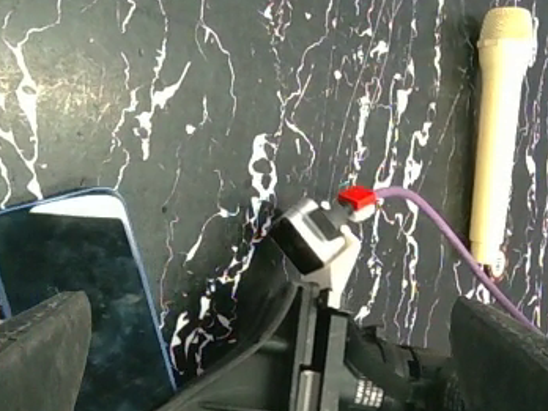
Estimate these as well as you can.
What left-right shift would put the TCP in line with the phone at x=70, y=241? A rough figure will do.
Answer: 11 cm to the left, more or less.
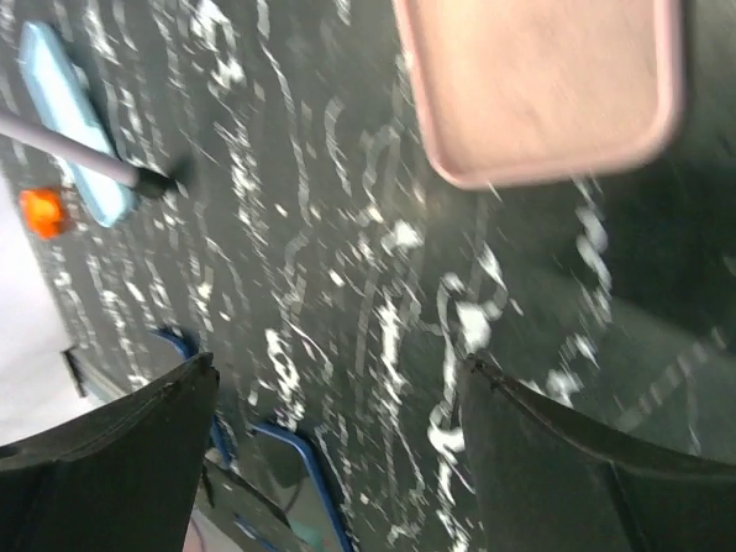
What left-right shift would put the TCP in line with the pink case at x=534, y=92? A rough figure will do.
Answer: 6 cm to the right, more or less.
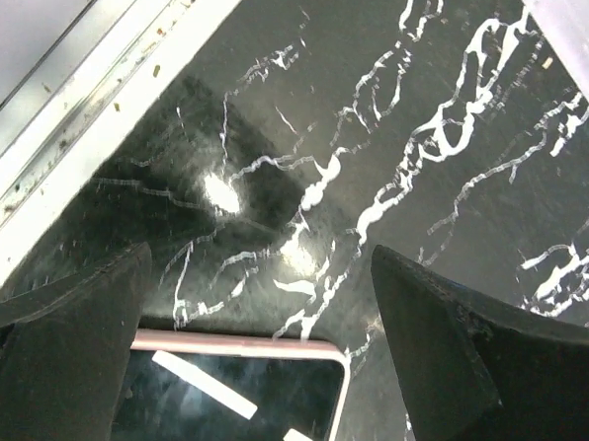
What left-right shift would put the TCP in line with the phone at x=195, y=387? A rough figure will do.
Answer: 3 cm to the left, more or less.
